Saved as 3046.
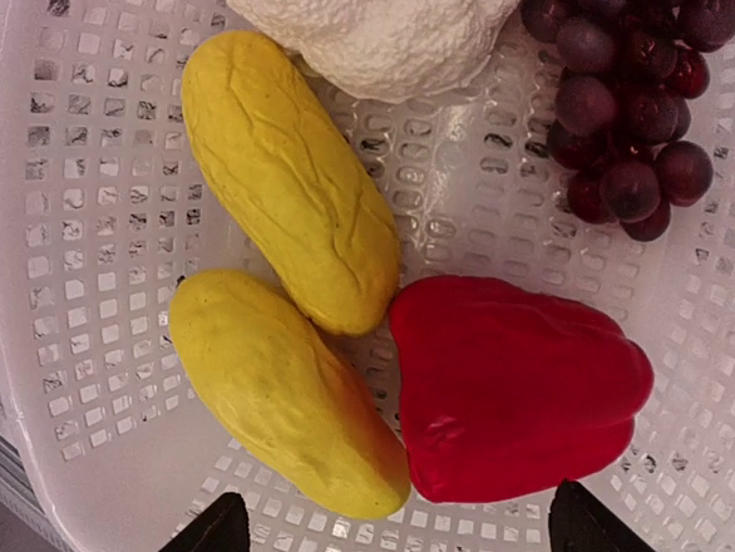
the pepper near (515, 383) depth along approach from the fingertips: 0.03 m.
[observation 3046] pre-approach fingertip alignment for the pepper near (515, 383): Right 0.03 m, then up 0.02 m.
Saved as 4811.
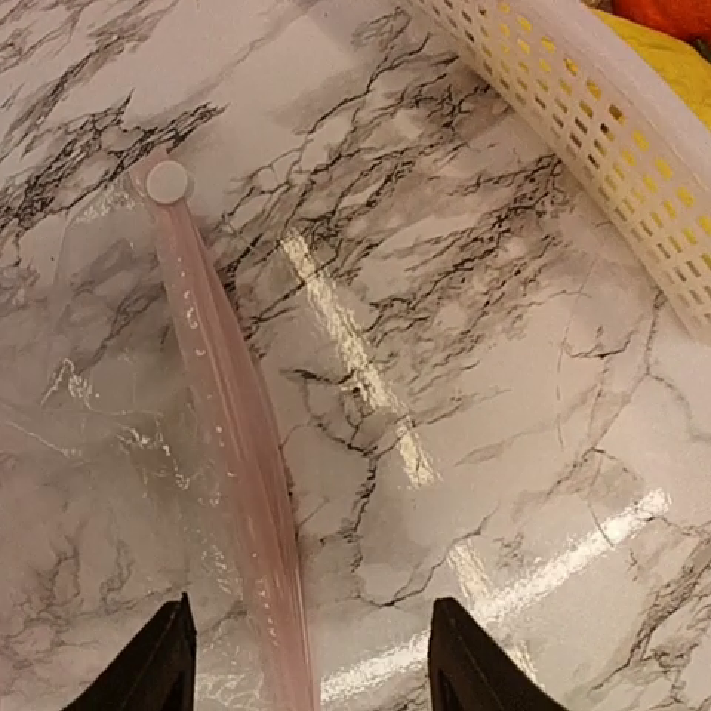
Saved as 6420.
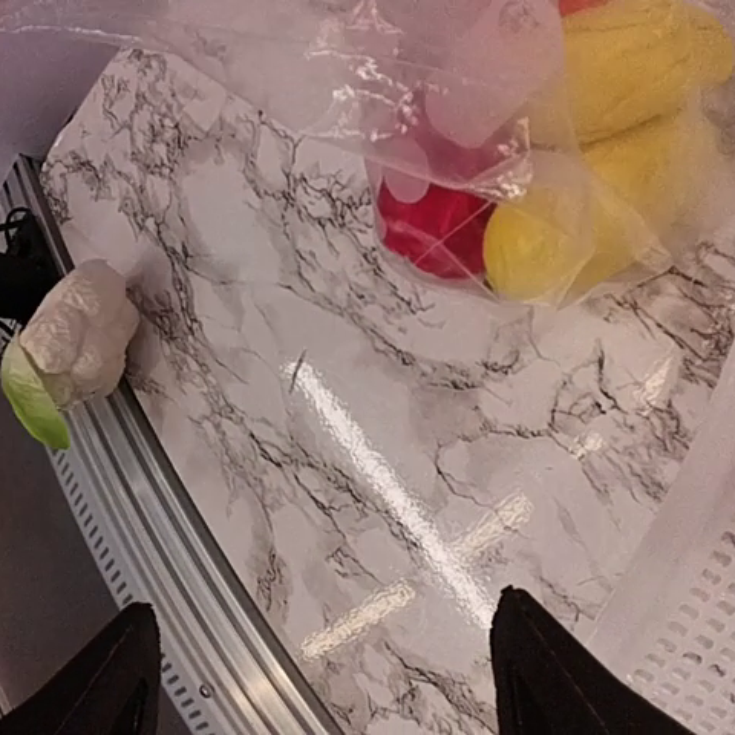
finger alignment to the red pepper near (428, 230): Right 0.05 m, then up 0.04 m.
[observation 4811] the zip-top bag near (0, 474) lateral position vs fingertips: Left 0.15 m.
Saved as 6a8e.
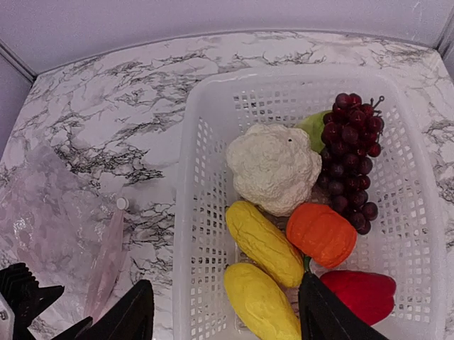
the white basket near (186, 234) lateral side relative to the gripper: Left.
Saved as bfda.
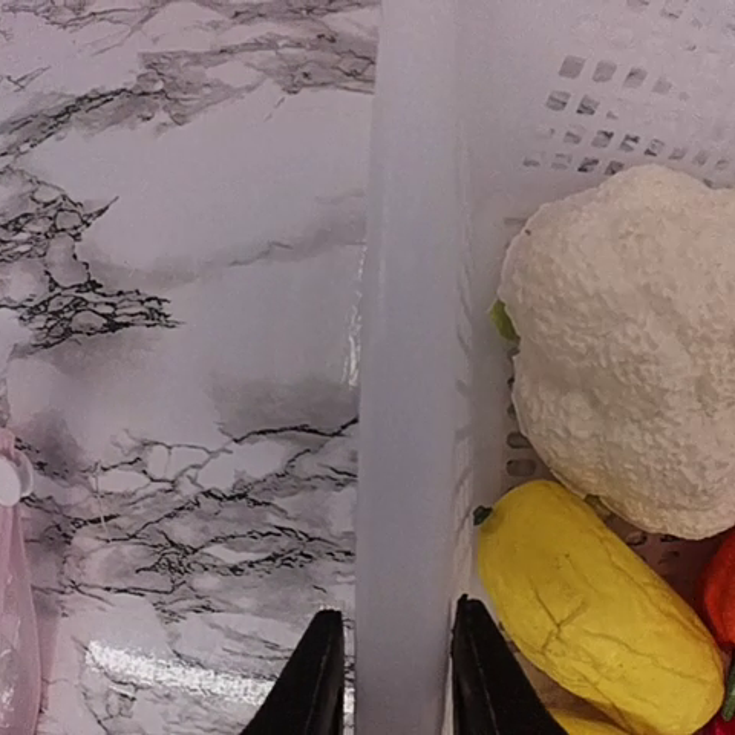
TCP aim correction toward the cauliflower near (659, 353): Right 0.06 m, then up 0.04 m.
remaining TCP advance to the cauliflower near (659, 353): 0.04 m.
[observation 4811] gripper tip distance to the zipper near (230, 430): 0.11 m.
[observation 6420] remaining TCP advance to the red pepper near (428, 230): 0.16 m.
